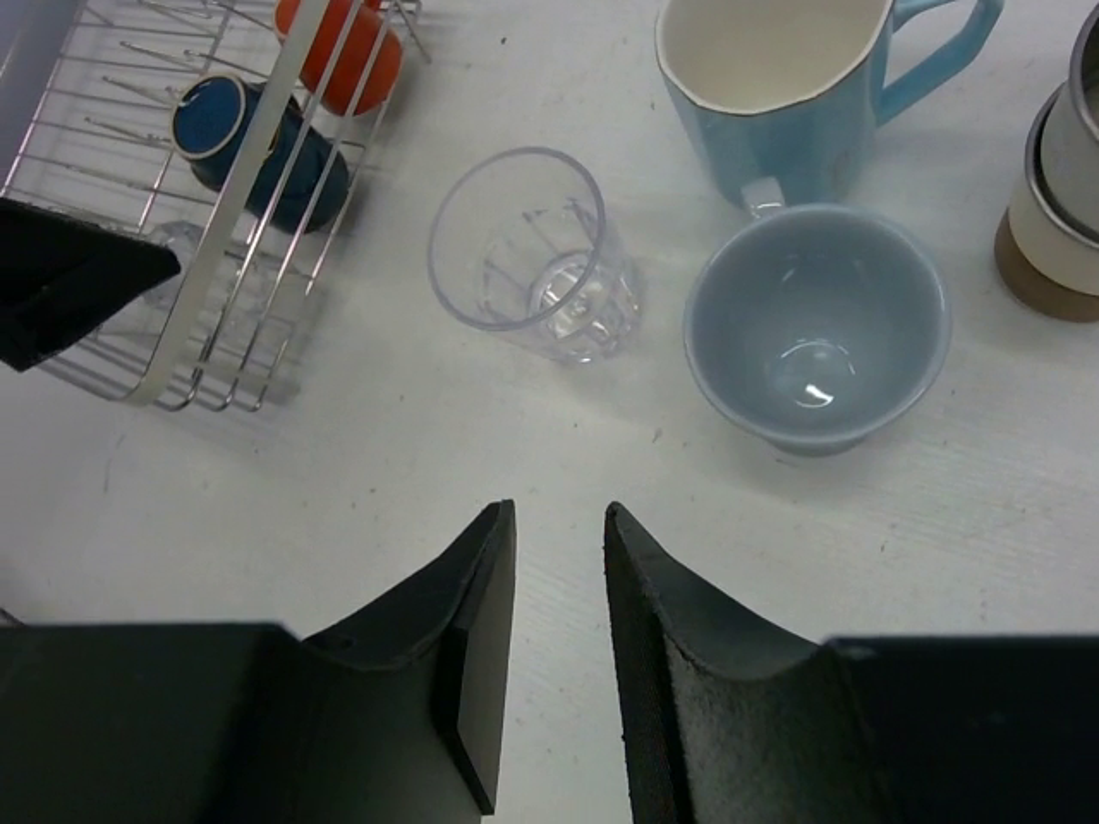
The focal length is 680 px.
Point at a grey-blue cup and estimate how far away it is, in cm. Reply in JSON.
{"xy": [816, 321], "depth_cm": 28.2}
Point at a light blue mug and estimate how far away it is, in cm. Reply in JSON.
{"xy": [782, 78], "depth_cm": 24.9}
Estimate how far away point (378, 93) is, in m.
0.41
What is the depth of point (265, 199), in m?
0.37
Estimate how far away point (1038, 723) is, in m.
0.03
